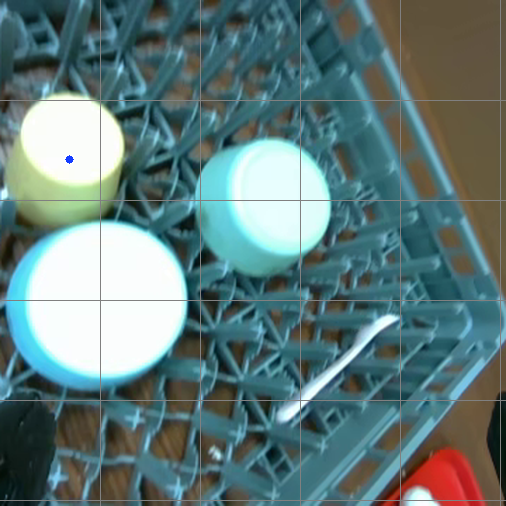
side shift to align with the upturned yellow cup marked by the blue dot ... Left 12.3 centimeters.
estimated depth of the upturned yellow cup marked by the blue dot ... 27.7 centimeters.
